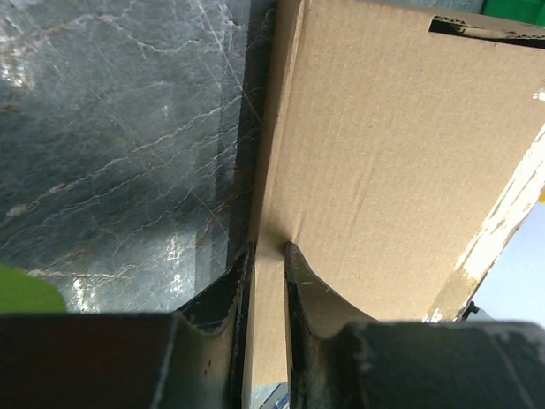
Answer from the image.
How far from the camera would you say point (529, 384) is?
29 millimeters.
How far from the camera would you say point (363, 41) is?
107 millimeters.
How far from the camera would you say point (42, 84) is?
74 millimeters.
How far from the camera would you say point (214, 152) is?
127 millimeters.
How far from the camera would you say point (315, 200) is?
138 millimeters.
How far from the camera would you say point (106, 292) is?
116 millimeters.
